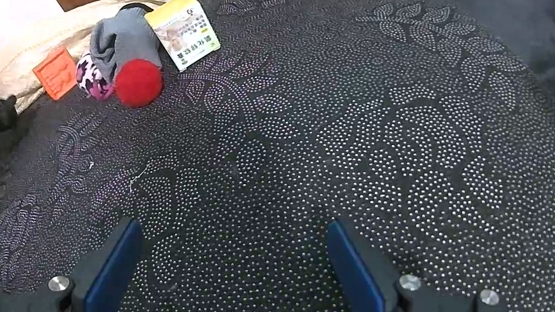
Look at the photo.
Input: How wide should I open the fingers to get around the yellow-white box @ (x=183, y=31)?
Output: About 4.4 centimeters across.
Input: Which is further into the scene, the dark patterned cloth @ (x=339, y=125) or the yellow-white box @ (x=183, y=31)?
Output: The yellow-white box is farther.
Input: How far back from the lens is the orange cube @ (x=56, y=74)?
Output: The depth is 35.0 centimeters.
